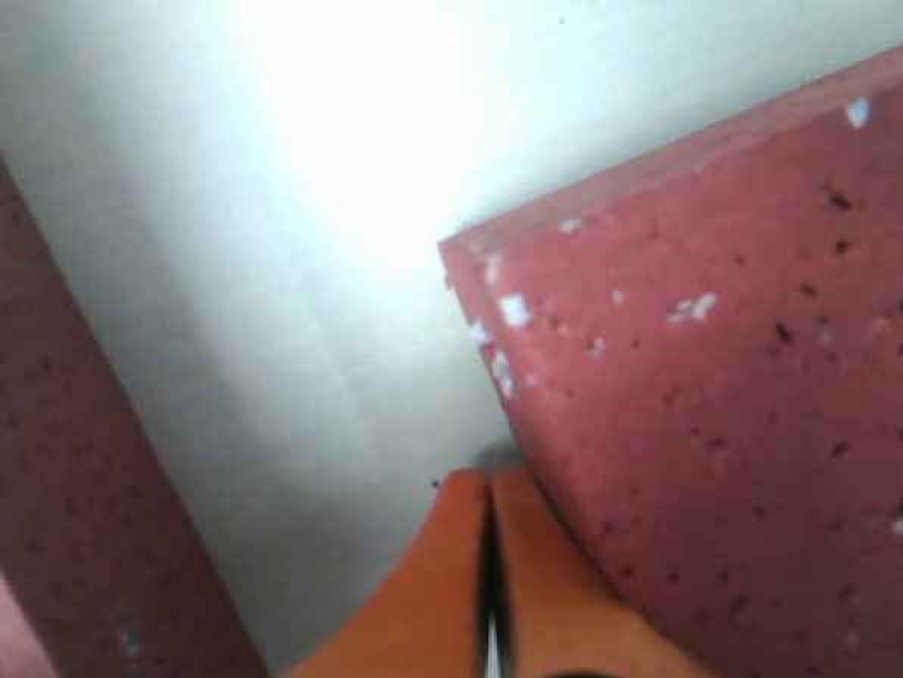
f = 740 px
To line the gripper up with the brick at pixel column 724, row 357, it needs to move 22 millimetres to the right.
